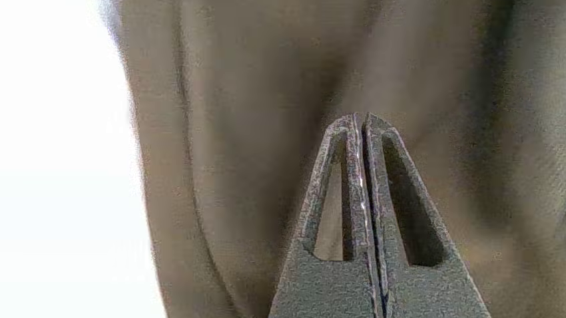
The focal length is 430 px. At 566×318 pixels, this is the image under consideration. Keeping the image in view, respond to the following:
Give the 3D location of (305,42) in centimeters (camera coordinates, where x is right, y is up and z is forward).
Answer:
(0.8, 4.4, 16.2)

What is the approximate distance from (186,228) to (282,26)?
3.47 inches

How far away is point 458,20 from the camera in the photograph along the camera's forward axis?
0.152m

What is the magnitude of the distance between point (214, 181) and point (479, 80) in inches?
4.28

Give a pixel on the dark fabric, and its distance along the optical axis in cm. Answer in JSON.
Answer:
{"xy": [493, 32], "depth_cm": 15.2}

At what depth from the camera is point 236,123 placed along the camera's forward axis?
0.555ft

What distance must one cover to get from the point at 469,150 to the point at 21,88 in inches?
6.86

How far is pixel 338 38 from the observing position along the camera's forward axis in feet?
0.525

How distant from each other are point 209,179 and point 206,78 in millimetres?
39

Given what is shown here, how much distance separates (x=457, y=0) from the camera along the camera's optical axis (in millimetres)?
151

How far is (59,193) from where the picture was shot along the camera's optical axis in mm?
182

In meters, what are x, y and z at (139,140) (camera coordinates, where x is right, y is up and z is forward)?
(-0.056, 0.007, 0.175)

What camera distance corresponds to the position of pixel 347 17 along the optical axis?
0.158 meters

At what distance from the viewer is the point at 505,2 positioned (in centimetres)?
14.9

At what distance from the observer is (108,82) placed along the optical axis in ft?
0.565
